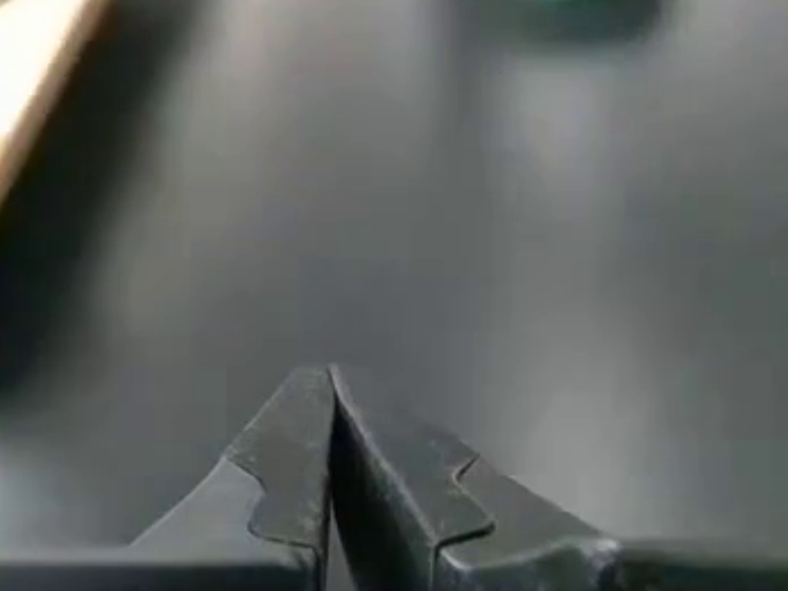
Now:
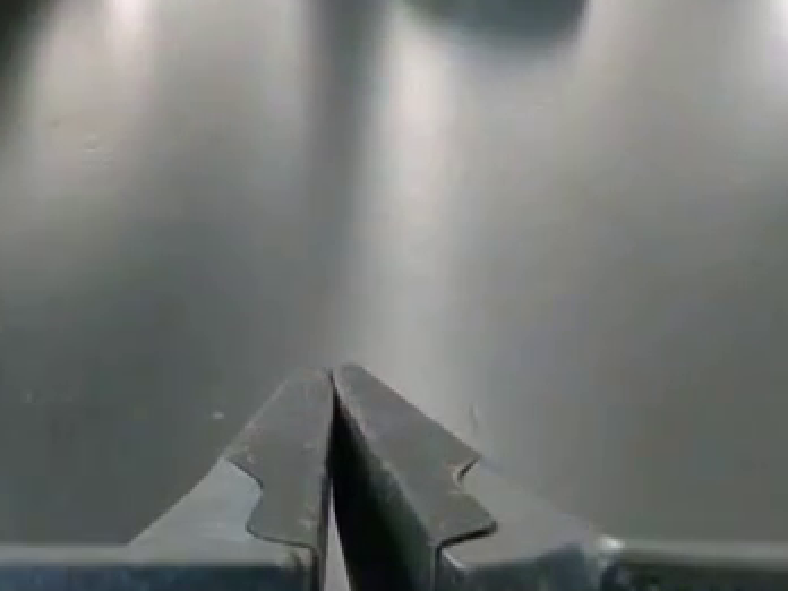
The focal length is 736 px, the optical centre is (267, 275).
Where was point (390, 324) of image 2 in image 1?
[487, 358]
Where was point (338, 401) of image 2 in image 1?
on the gripper
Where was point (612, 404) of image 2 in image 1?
[680, 418]
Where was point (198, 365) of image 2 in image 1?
hidden
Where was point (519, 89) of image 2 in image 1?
[602, 112]
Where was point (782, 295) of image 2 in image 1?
out of view
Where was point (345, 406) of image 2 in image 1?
on the gripper
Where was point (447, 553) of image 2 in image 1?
on the gripper
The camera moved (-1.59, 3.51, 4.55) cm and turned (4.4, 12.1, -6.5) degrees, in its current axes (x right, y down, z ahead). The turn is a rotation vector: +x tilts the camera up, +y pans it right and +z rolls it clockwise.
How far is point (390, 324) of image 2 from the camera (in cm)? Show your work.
Same point in image 1: (487, 358)
Lens distortion: small
Corrected for the turn = (487, 358) rotated by (-4.4, -12.1, 6.5) degrees = (314, 427)
Disparity in y = 427 − 324 = 103 px
Pixels from centre = 427 − 275 = 152 px
Depth = (focal length × move down − pixels from centre × move ahead) / disparity = (736 × 3.51 − 152 × 4.55) / 103 = (2583.36 − 691.6) / 103 = 1891.76 / 103 = 18.4 cm
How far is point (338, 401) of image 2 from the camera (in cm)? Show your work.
Same point in image 1: it moves with the camera, so can't triangulate
Depth by eye ≈ 9.0 cm
